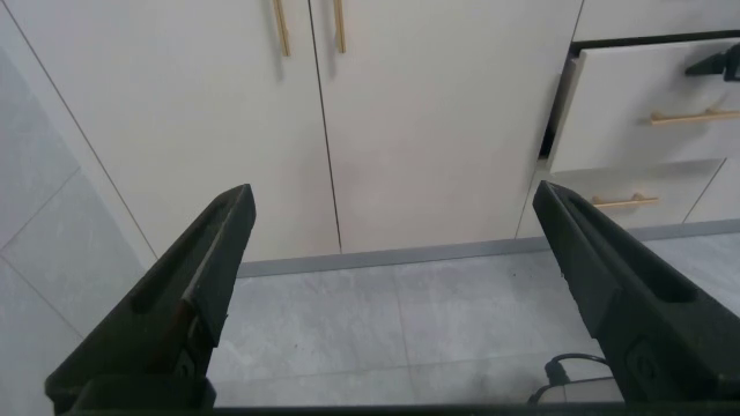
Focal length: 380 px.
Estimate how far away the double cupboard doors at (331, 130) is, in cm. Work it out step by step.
Actual size ≈ 80.9 cm
Edges: (82, 130), (542, 130)
Apparent size = 542 - 82 = 460 px
Distance = focal length × actual size / apparent size = 380 × 80.9 / 460 = 66.8 cm
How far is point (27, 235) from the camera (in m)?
0.535
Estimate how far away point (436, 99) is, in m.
0.646
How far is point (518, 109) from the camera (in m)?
0.671
